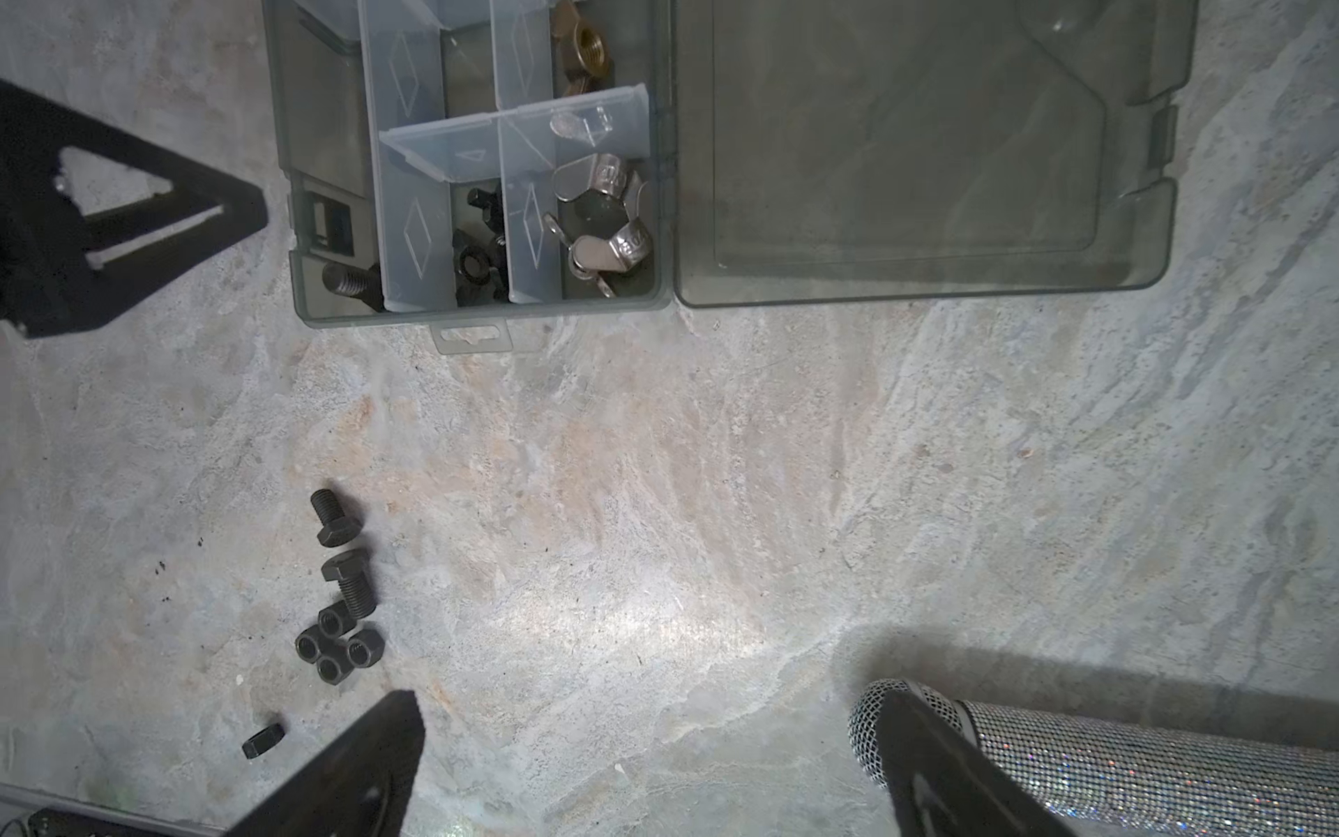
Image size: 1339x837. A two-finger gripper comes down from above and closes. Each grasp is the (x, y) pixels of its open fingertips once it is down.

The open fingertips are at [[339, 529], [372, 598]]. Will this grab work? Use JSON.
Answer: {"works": false, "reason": "finger_hits_object"}

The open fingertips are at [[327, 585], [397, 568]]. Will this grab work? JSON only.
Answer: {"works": true}

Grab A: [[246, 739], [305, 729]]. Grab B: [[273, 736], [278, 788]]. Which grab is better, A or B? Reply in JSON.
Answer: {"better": "A", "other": "finger_hits_object"}

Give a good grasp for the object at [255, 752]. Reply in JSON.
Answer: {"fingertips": [[262, 713], [288, 753]]}

